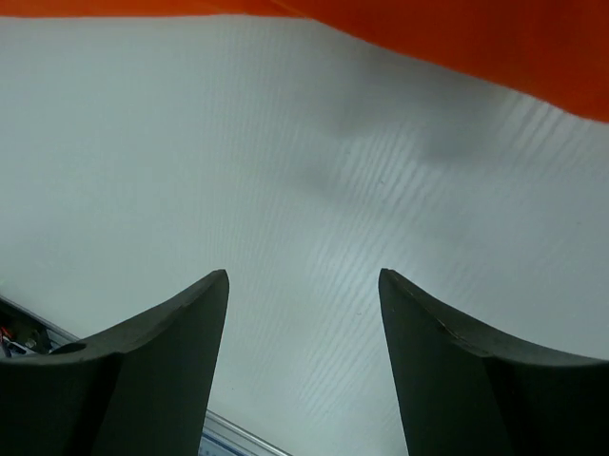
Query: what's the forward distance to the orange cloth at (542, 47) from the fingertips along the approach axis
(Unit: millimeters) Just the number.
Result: 58
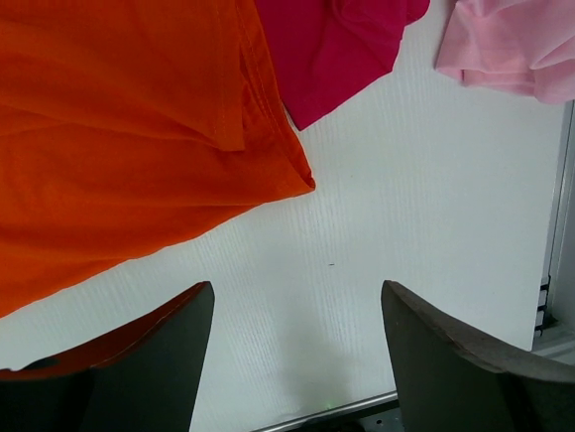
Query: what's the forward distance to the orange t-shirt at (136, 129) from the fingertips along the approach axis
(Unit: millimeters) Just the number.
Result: 136
